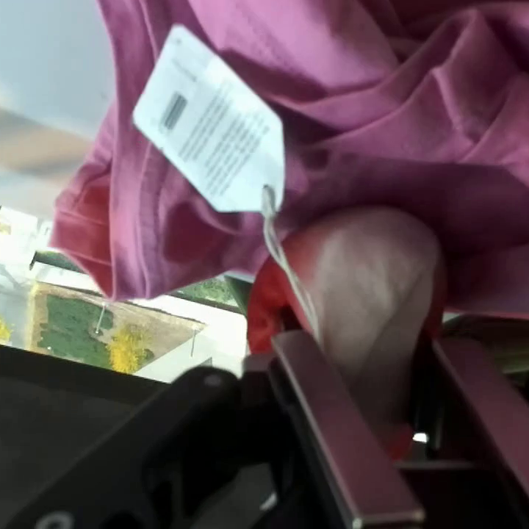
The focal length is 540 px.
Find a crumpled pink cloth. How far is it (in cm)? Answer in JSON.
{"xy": [483, 109], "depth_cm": 12.7}
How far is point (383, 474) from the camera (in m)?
0.081
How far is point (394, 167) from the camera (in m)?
0.136
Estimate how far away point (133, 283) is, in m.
0.178
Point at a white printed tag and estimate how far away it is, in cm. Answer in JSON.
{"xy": [217, 126], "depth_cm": 14.3}
